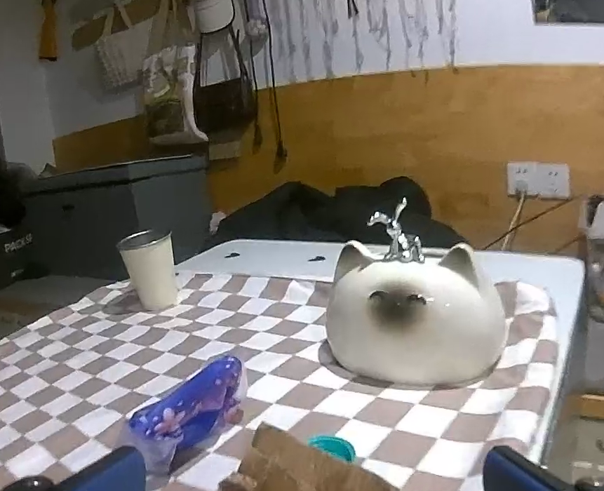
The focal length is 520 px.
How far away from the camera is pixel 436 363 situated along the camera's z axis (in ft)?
1.46

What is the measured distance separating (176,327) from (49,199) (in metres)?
1.45

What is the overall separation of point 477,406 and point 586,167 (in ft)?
3.50

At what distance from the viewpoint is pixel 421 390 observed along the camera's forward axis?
1.461 feet

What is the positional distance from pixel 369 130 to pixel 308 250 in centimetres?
69.3

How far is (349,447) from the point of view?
35.9 centimetres

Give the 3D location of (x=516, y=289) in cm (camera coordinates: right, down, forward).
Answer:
(23.2, 4.3, 53.1)

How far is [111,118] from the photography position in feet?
6.85

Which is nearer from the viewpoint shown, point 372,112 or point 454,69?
point 454,69

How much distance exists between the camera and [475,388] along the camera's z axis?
43.2 centimetres

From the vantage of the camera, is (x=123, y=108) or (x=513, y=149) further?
(x=123, y=108)

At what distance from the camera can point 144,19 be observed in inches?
72.88

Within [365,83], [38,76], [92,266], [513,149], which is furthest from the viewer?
[38,76]

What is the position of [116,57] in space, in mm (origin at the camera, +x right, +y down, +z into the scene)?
(-747, -779, 1934)

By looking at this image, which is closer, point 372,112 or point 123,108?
point 372,112

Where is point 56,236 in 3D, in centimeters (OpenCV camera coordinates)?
(-93.3, -5.7, 184.1)

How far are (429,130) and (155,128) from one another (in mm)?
980

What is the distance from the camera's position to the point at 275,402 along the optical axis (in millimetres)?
459

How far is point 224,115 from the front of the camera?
1.71 meters

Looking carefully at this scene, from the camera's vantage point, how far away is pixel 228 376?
0.41 metres

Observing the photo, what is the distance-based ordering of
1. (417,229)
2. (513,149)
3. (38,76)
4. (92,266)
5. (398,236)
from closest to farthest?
(398,236)
(417,229)
(513,149)
(92,266)
(38,76)

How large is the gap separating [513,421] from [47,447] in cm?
41.2

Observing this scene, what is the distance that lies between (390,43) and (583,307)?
1048 millimetres
